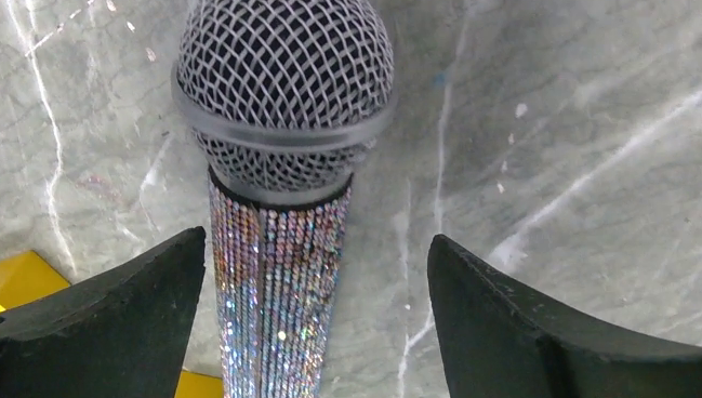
What's the depth to the spot at (38,15), in cm? Answer: Approx. 12.3 centimetres
Estimate the distance from the camera to the spot at (508,384). Answer in cm. Answer: Approx. 8.2 centimetres
which one is more distant the spot at (401,308) or the spot at (556,169) Answer: The spot at (401,308)
Along the viewing direction, how far away is the spot at (198,234), in cm? Answer: Approx. 14.2 centimetres
what is distance of the spot at (252,132) to the camera
Answer in cm. Answer: Approx. 9.0 centimetres
i need the depth for the spot at (202,195)
Answer in cm. Answer: Approx. 16.2 centimetres
